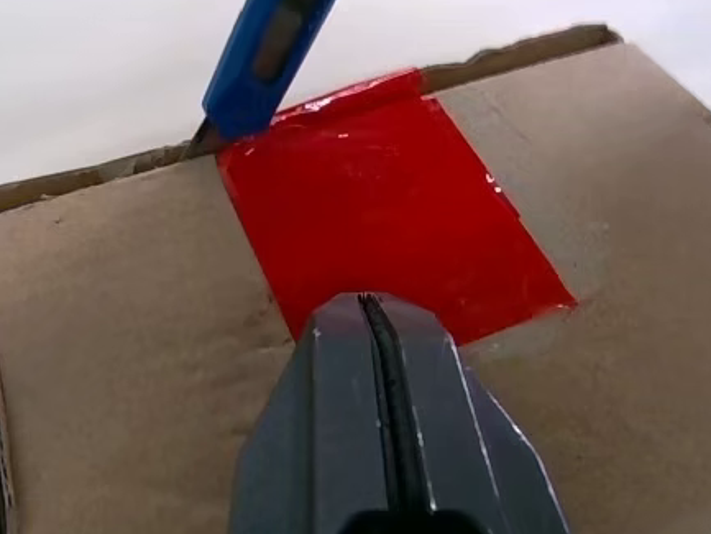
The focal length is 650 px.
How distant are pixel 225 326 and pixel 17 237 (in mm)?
44

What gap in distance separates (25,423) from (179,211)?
4.6cm

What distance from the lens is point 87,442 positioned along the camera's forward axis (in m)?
0.092

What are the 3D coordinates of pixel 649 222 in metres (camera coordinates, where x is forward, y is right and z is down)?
(0.125, 0.056, -0.008)

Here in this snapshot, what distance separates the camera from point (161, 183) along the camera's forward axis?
123 millimetres

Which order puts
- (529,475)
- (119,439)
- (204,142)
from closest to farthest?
(529,475) → (119,439) → (204,142)

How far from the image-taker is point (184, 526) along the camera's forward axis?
0.085 m

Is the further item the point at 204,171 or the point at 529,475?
the point at 204,171

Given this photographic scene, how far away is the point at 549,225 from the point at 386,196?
31 mm

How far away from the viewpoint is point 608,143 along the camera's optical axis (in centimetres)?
13.6

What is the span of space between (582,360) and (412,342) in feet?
0.142

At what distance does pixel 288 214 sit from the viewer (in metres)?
0.118

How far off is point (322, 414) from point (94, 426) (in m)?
0.048

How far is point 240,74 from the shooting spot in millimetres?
122

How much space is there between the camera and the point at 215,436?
0.093 metres

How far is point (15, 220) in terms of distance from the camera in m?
0.116

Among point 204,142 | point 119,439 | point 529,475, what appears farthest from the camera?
point 204,142

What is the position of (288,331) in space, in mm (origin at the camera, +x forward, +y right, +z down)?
(105, -11, 10)

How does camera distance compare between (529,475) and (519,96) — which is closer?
(529,475)

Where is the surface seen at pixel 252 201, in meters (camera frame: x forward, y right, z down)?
(0.120, -0.019, -0.012)

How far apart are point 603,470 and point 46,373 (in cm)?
8.5

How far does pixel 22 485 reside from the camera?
0.285 feet
